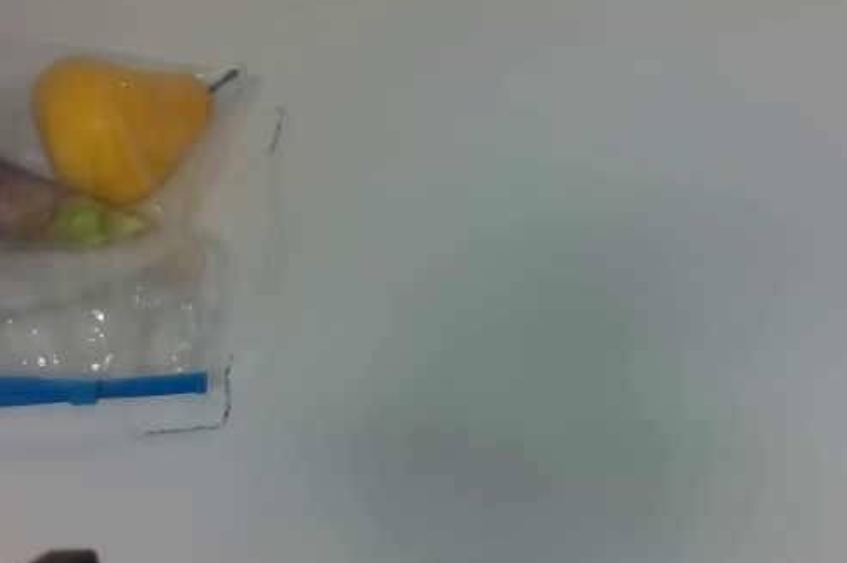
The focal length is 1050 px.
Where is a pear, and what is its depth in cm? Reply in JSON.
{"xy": [120, 125], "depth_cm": 50.0}
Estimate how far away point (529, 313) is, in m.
0.49
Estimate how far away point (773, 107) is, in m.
0.57
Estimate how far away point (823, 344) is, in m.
0.47
